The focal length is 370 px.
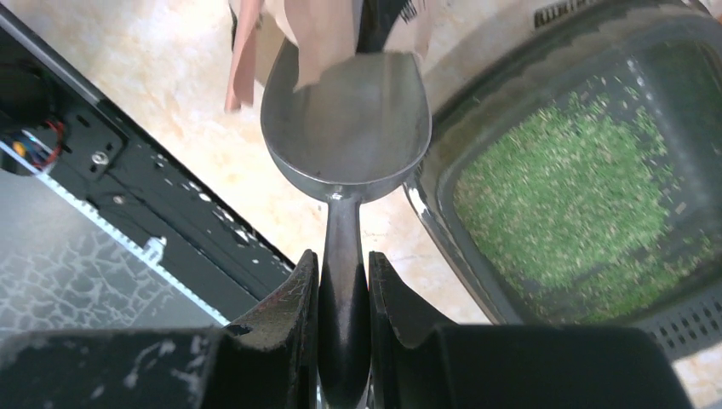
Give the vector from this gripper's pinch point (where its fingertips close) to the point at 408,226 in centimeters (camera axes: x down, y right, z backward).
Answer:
(0.1, 5.7, -26.7)

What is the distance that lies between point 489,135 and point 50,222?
0.503m

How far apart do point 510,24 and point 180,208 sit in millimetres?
395

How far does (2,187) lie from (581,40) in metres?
0.609

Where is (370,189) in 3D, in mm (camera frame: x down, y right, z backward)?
(-7, 4, -149)

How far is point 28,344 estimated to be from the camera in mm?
32

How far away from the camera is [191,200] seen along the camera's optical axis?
0.421 meters

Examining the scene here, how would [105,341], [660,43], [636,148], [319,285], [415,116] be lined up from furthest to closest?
[636,148] → [660,43] → [415,116] → [319,285] → [105,341]

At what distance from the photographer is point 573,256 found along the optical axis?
407mm

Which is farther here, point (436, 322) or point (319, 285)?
point (319, 285)

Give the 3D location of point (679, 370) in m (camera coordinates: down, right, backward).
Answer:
(0.207, 0.403, -0.462)

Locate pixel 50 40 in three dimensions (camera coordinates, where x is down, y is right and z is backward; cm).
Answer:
(-16.8, -31.4, -36.8)

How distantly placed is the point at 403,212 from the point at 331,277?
297 mm

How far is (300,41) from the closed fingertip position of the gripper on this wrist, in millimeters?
99

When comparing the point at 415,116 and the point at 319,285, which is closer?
the point at 319,285

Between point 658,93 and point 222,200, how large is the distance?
455mm

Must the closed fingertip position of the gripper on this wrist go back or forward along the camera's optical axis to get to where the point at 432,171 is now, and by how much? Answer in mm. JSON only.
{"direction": "forward", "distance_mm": 141}

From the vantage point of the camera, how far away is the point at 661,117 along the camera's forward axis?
1.149 feet

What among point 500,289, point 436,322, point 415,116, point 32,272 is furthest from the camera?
point 32,272

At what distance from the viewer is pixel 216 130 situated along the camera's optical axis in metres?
0.391

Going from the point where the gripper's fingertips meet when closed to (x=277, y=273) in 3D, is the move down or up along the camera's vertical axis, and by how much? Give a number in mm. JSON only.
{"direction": "down", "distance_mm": 60}

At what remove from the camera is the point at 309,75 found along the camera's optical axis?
0.169 m

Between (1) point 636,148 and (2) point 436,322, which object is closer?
(2) point 436,322

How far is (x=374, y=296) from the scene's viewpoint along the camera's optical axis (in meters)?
0.098

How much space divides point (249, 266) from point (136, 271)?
0.474 feet

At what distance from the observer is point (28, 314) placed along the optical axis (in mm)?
487

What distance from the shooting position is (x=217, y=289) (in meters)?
0.455
